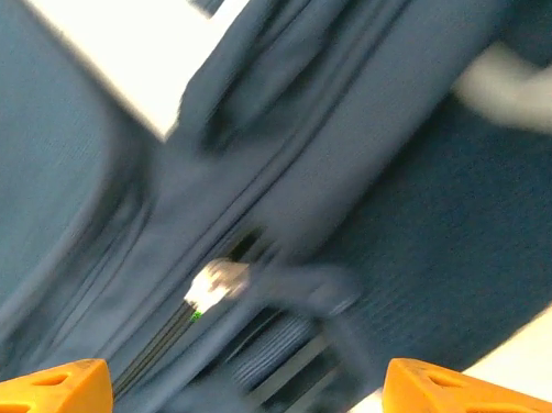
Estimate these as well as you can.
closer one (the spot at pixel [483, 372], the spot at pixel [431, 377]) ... spot at pixel [431, 377]
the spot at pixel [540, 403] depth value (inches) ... 2.9
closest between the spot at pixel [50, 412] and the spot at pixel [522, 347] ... spot at pixel [50, 412]
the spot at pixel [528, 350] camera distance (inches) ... 5.8
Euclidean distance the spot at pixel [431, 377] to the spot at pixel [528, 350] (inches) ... 3.4
